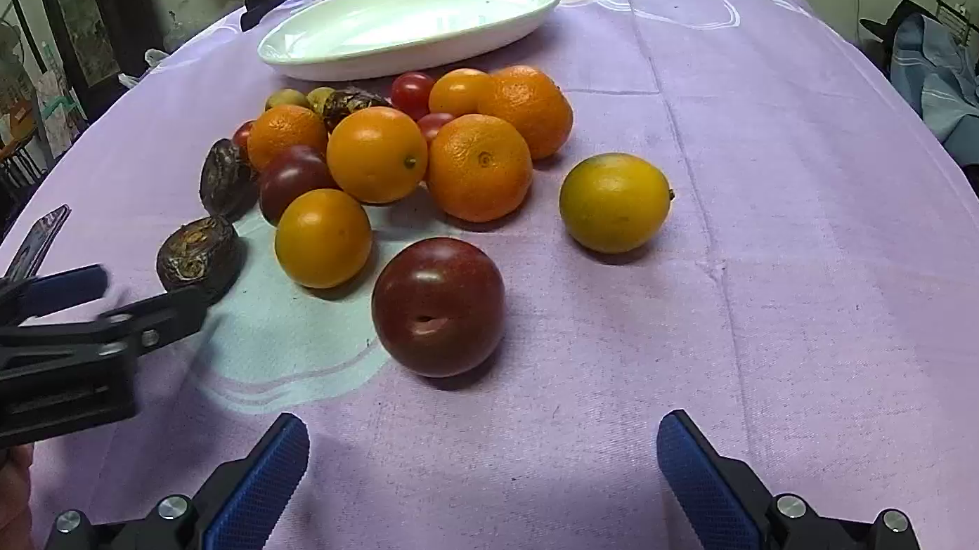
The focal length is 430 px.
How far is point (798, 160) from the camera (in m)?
0.18
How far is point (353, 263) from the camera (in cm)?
15.3
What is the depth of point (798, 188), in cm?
17.0
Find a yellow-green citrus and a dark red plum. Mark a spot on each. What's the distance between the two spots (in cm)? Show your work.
Yellow-green citrus: pixel (613, 202), depth ≈ 14.0 cm
Dark red plum: pixel (438, 305), depth ≈ 11.6 cm
Difference across the image ≈ 6.6 cm
Depth difference = 14.0 - 11.6 = 2.4 cm
Distance = √(difference across the image² + depth difference²) = √(6.6² + 2.4²) = 7.0 cm
